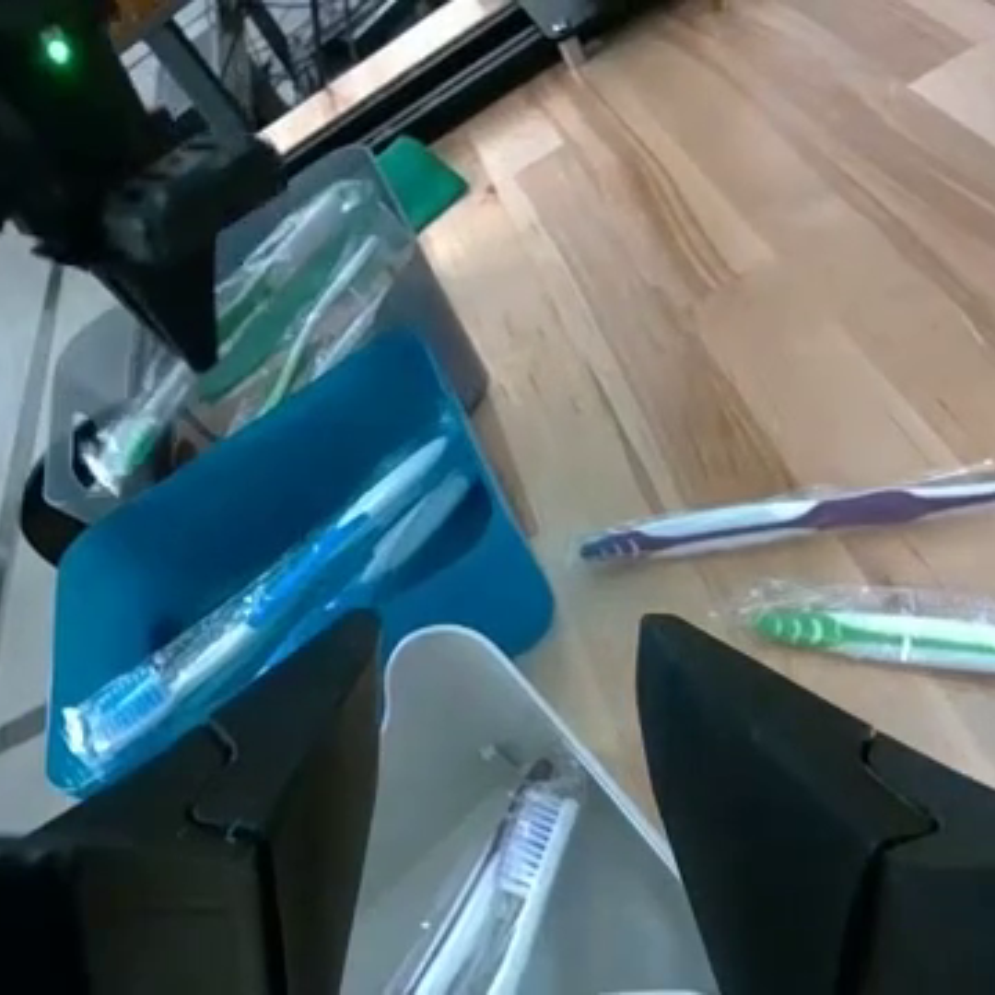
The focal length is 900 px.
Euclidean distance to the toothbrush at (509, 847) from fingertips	16.4 cm
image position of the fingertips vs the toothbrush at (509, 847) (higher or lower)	higher
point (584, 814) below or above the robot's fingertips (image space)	below
